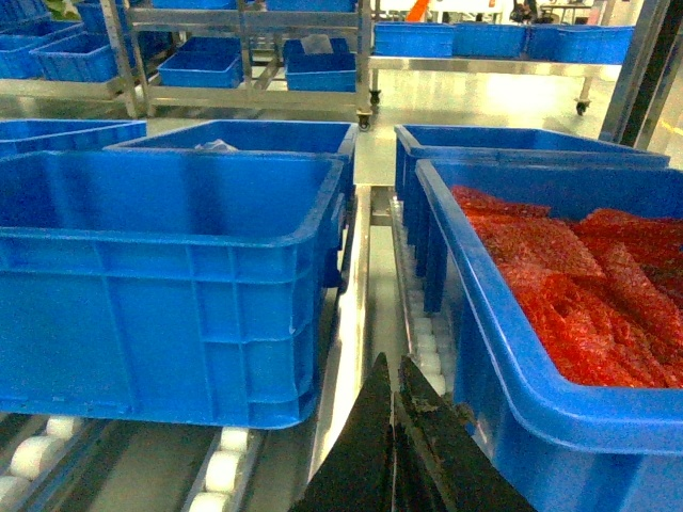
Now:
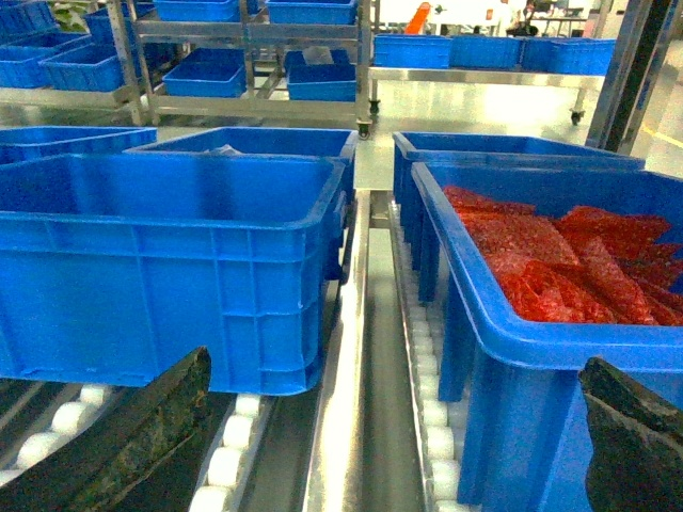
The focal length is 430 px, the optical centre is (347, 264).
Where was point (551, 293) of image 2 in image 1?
[579, 317]
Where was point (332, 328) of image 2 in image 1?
[329, 343]
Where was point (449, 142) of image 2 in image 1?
[454, 136]
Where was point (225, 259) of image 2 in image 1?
[205, 280]
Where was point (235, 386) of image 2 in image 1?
[219, 419]
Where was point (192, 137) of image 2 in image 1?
[182, 131]
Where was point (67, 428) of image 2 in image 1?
[28, 467]
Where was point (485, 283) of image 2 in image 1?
[514, 323]
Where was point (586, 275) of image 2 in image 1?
[610, 287]
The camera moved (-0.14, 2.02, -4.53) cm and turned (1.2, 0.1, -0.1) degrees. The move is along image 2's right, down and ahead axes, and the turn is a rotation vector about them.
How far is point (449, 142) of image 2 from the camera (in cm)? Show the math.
Match in image 1: (454, 136)
Lens distortion: small
Without the rotation = (454, 136) rotated by (-1.2, -0.1, 0.1) degrees = (453, 146)
Disparity in x = 453 - 449 = 4 px, too small to triangulate
Depth ≈ 99.0 cm
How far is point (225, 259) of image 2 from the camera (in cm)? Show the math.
Match in image 1: (205, 280)
Lens distortion: small
Without the rotation = (205, 280) rotated by (-1.2, -0.1, 0.1) degrees = (204, 289)
Disparity in y = 289 - 259 = 30 px
Pixels from centre = 289 - 264 = 25 px
Depth = (focal length * move down - pixels from centre * move ahead) / disparity = (430 * 2.02 - 25 * (-4.53)) / 30 = (868.6 - (-113.25)) / 30 = 981.85 / 30 = 32.7 cm
